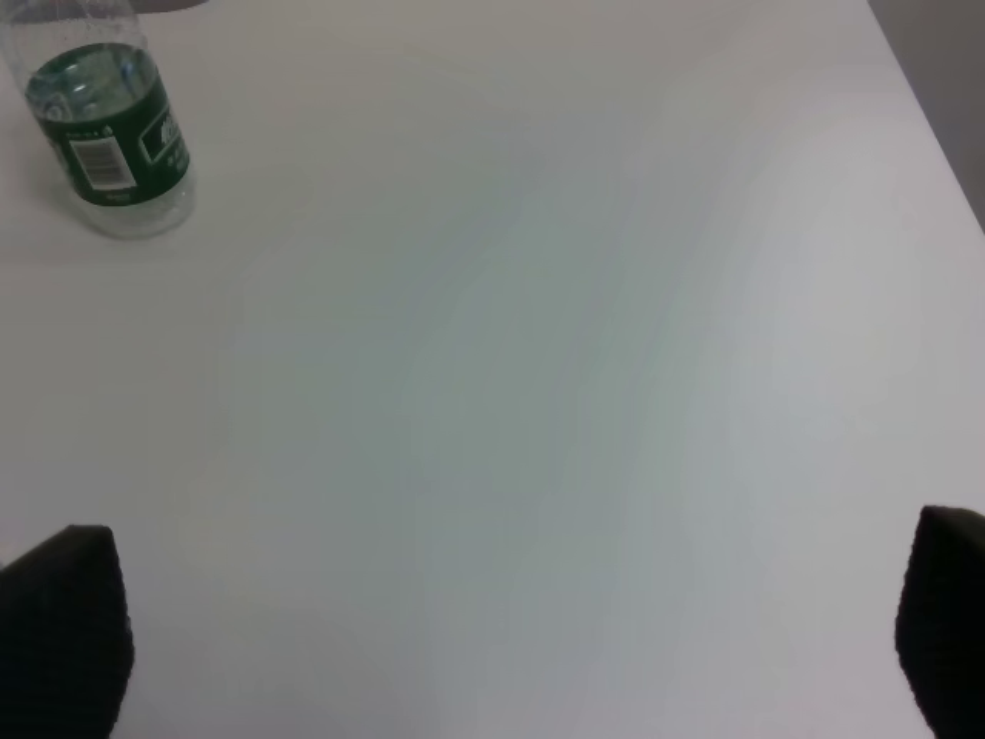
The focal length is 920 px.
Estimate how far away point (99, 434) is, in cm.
38.1
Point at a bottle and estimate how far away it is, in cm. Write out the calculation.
Location: (80, 62)
Edge pixels: (44, 131), (162, 83)
Apparent size = sqrt((162 - 44)^2 + (131 - 83)^2) = 127 px
True size ≈ 5.4 cm
Distance = focal length * true size / apparent size = 920 * 5.4 / 127 = 39.1 cm
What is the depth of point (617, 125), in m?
0.494
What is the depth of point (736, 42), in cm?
53.6
